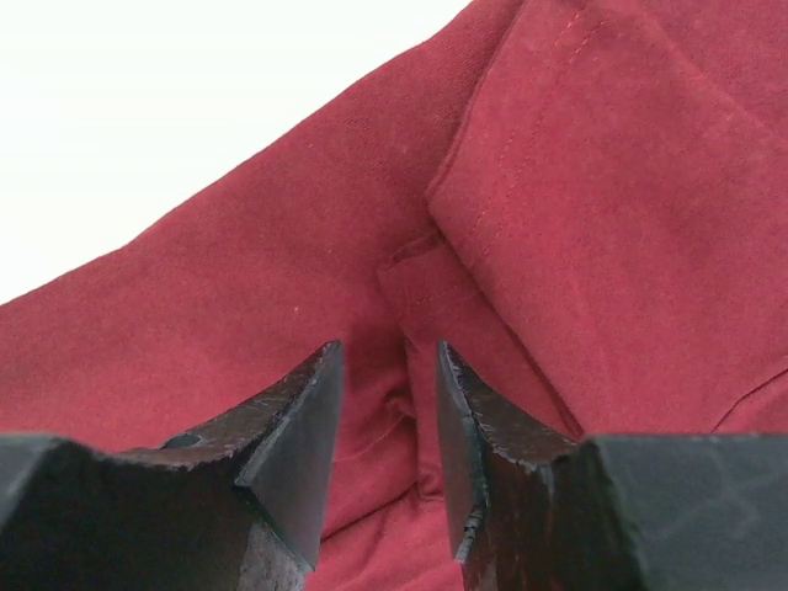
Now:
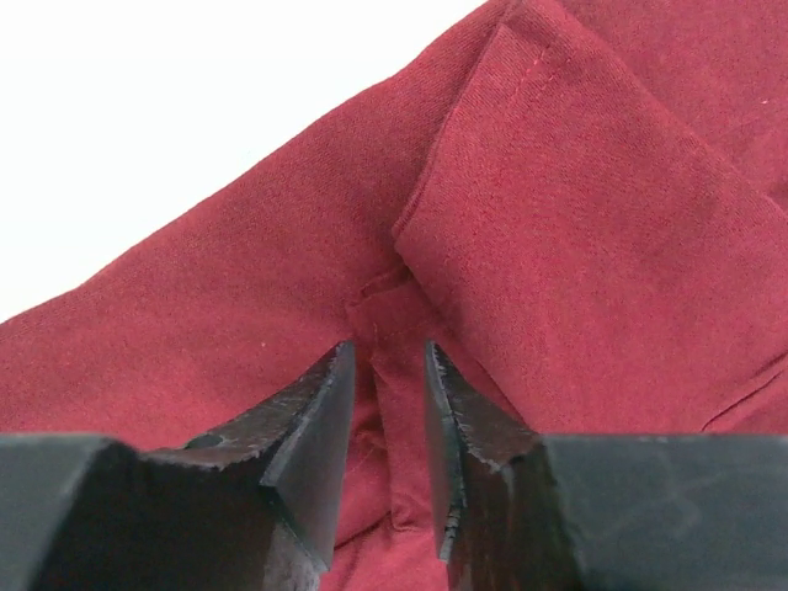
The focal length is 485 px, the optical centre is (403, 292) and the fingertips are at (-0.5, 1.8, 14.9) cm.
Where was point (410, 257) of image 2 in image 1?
[443, 219]
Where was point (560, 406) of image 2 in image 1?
[590, 373]
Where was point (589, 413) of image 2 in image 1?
[618, 382]
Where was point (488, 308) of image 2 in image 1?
[519, 271]
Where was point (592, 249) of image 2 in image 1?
[623, 216]
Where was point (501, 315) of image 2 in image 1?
[532, 279]
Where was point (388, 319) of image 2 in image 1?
[419, 284]
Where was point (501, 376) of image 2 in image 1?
[531, 339]
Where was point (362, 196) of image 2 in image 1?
[397, 158]
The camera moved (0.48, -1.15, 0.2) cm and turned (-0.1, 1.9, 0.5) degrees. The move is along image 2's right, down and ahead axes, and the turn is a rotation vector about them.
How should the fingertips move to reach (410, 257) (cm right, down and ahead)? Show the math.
Match in image 1: (443, 219)
Lens distortion: small
Corrected for the turn = (443, 219) rotated by (0.1, -1.9, -0.5) degrees = (426, 218)
Parallax in y = 218 - 257 = -39 px
Pixels from centre = 218 - 292 = -74 px
Depth = (focal length × move down - pixels from centre × move ahead) / parallax = (485 × (-1.15) - (-74) × 0.2) / (-39) = (-557.75 - (-14.8)) / (-39) = -542.95 / (-39) = 13.9 cm
Right of the camera = (x - centre x) × depth / focal length = (410 - 403) × 13.9 / 485 = 0.2 cm
Down from the camera = (y - centre y) × depth / focal length = (257 - 292) × 13.9 / 485 = -1.0 cm
Offset = (right, down, depth) - fingertips = (0.2, -1.0, 13.9) - (-0.5, 1.8, 14.9) = (0.7, -2.8, -1.0) cm
Would closing now pinch that exact spot? no
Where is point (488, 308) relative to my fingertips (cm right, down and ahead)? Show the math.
Match in image 1: (519, 271)
Lens distortion: small
Corrected for the turn = (519, 271) rotated by (0.1, -1.9, -0.5) degrees = (502, 269)
Parallax in y = 269 - 308 = -39 px
Pixels from centre = 269 - 292 = -23 px
Depth = (focal length × move down - pixels from centre × move ahead) / parallax = (485 × (-1.15) - (-23) × 0.2) / (-39) = (-557.75 - (-4.6)) / (-39) = -553.15 / (-39) = 14.2 cm
Right of the camera = (x - centre x) × depth / focal length = (488 - 403) × 14.2 / 485 = 2.5 cm
Down from the camera = (y - centre y) × depth / focal length = (308 - 292) × 14.2 / 485 = 0.5 cm
Offset = (right, down, depth) - fingertips = (2.5, 0.5, 14.2) - (-0.5, 1.8, 14.9) = (3.0, -1.3, -0.7) cm
Would closing now pinch that exact spot? maybe
